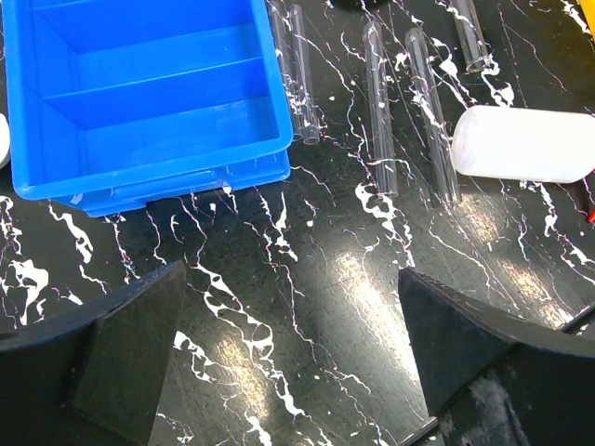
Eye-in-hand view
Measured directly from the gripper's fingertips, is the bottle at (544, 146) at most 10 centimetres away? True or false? false
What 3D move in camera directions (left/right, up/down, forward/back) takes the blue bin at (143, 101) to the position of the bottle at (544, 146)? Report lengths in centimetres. 33.6 centimetres right; 4.4 centimetres down; 2.3 centimetres back
